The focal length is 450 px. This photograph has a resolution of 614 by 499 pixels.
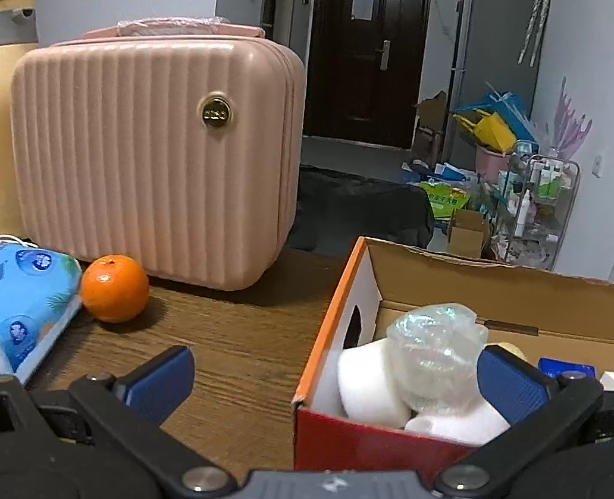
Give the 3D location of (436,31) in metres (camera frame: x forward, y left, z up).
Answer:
(3.988, -1.283, 2.205)

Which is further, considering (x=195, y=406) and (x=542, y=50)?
(x=542, y=50)

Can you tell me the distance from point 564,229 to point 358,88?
3.15 m

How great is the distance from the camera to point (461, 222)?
2.10 meters

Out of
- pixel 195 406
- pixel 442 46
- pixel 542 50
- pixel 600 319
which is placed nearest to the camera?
pixel 195 406

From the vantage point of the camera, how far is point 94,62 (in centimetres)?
34.3

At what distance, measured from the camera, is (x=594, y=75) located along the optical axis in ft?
5.08

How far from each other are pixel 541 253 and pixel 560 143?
1.954 feet

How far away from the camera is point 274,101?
34.9cm

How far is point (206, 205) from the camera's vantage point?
1.243ft

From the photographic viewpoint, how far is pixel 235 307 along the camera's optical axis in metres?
0.41

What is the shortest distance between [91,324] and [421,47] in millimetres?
4501

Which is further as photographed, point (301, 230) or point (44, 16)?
point (44, 16)

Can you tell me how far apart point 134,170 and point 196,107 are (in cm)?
8.7

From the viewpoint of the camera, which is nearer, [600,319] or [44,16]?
[600,319]

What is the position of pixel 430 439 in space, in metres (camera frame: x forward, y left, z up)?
(0.197, -0.059, -0.093)

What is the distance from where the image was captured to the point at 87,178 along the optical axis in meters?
0.39

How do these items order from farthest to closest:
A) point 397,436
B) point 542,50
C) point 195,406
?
1. point 542,50
2. point 195,406
3. point 397,436

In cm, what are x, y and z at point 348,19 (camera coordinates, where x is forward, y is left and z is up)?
(415.0, -39.8, 236.5)

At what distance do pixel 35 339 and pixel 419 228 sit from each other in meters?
0.99

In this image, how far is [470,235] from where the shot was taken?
197.4 centimetres

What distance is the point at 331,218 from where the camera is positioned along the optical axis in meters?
1.21

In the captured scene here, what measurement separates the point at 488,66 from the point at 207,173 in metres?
2.69
